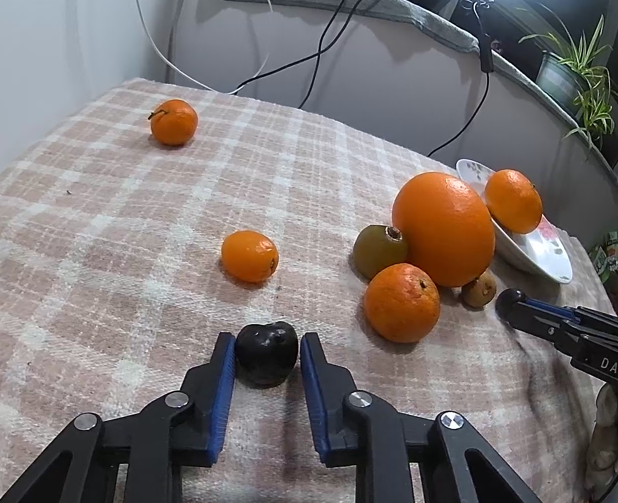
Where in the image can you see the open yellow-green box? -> I don't see an open yellow-green box.
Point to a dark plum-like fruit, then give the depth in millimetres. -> (266, 353), 106 millimetres
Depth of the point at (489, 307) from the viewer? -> 199 millimetres.
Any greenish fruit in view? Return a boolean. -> True
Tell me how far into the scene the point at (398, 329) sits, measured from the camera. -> 135 millimetres.
